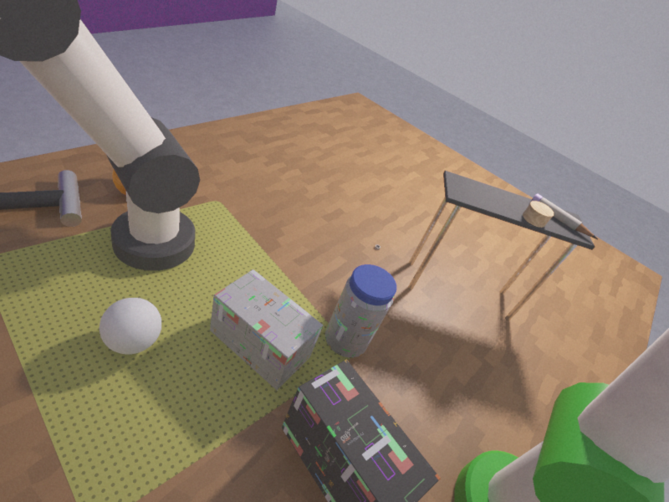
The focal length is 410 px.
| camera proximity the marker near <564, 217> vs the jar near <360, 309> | the jar |
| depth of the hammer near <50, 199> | 24.3in |
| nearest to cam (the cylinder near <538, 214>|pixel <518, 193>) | the cylinder near <538, 214> |
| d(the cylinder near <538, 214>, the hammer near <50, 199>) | 28.5in |
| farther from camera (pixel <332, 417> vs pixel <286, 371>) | pixel <286, 371> |
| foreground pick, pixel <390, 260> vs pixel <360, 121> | pixel <390, 260> |
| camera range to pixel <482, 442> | 21.1in |
